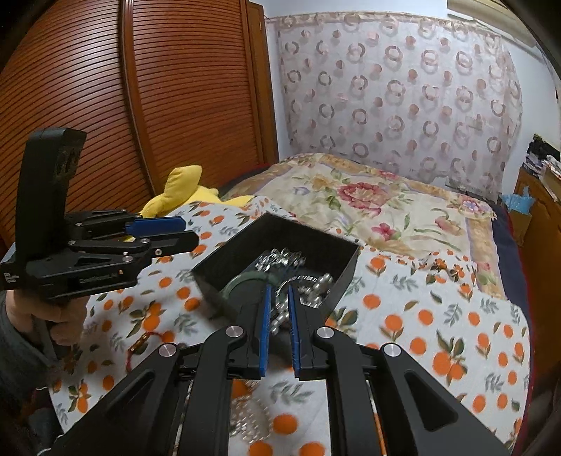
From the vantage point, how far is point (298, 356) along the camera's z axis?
71mm

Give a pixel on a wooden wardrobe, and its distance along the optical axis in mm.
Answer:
(122, 105), 548 mm

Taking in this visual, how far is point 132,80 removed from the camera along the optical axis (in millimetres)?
500

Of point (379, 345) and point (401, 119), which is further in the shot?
point (401, 119)

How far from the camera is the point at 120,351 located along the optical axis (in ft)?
0.596

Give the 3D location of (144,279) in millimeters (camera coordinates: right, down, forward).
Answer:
(-204, 64, 278)

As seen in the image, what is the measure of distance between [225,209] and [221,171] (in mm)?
739

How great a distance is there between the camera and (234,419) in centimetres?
13.3

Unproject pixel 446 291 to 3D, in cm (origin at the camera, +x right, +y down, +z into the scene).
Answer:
(21.2, 6.9, 20.8)

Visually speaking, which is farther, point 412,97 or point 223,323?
point 412,97

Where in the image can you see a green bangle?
(242,280)

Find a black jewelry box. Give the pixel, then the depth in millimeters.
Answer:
(336, 245), 228 millimeters

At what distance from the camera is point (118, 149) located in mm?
611

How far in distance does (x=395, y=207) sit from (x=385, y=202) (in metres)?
0.054

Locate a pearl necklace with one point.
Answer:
[315,286]

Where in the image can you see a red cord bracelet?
(139,343)

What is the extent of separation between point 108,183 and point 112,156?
0.107 metres

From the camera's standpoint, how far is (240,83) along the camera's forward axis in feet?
3.104

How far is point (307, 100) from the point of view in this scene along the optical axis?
1.778 meters

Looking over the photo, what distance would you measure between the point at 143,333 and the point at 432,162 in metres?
2.088

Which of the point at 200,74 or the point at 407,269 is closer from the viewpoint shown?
the point at 407,269

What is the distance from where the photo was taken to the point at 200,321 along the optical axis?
22.1 cm

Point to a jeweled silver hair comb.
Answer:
[280,257]
